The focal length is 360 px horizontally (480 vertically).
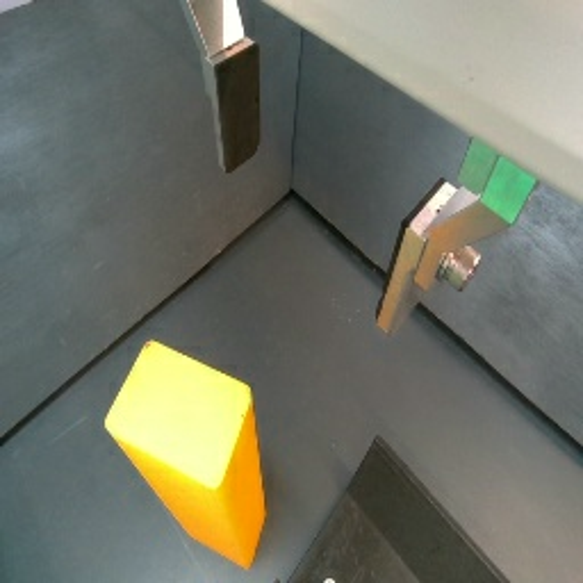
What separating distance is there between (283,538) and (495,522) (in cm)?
15.4

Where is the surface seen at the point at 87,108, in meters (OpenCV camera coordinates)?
(-0.160, -0.114, 0.288)

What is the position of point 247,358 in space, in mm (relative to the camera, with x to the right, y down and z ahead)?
(-33, 43, 317)

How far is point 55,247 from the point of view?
289mm

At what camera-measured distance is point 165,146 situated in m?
0.32

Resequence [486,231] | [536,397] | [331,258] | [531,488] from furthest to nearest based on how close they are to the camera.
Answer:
[331,258] > [536,397] > [531,488] > [486,231]

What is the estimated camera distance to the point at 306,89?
36.0 centimetres

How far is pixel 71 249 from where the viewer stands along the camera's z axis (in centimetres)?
29.4

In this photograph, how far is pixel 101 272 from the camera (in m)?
0.31

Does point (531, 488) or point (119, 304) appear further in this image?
point (119, 304)

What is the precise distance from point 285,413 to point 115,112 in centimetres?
23.5

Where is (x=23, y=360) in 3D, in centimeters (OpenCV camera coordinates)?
(-20.7, 4.0, 28.0)

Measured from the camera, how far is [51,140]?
0.28m

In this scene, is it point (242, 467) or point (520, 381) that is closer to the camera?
point (242, 467)

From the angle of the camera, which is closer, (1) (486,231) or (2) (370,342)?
(1) (486,231)

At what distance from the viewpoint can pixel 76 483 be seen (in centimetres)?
26.7

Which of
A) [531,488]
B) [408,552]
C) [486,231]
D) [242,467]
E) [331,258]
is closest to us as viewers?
[486,231]

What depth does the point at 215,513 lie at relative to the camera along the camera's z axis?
15.2 cm

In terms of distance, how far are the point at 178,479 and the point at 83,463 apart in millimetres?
186

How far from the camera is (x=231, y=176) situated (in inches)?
14.15

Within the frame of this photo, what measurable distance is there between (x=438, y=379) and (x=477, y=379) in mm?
34

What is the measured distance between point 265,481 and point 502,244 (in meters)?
0.23

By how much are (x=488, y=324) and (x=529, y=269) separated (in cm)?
4.9
